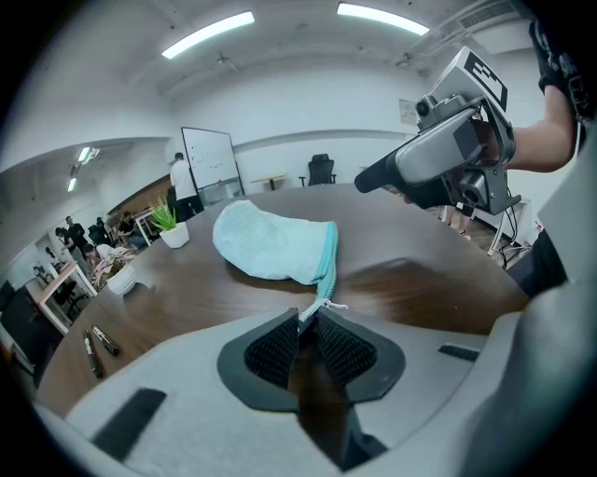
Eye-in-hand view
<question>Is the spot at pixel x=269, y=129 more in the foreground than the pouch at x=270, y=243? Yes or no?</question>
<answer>No</answer>
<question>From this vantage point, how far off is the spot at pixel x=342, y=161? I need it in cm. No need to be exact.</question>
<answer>260</answer>
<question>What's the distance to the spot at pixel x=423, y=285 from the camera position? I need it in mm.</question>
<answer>123</answer>
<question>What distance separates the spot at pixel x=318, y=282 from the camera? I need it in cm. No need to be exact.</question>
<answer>14</answer>
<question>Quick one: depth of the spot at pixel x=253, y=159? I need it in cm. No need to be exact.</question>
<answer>255</answer>
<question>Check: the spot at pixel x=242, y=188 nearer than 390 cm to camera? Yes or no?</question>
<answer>Yes</answer>
